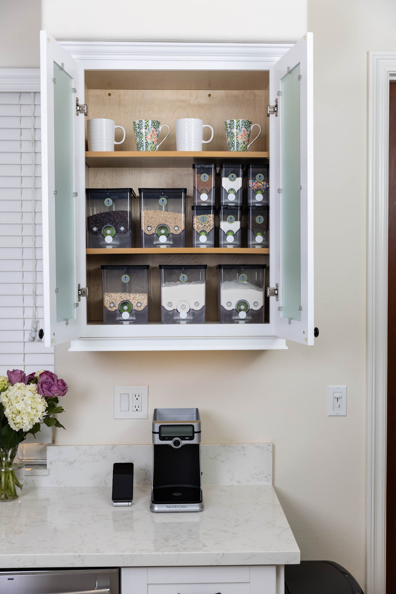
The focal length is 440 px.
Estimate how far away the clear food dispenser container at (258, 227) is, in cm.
150.6
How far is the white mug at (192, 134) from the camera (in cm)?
148.0
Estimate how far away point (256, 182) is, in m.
1.50
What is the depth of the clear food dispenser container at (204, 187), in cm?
151.2
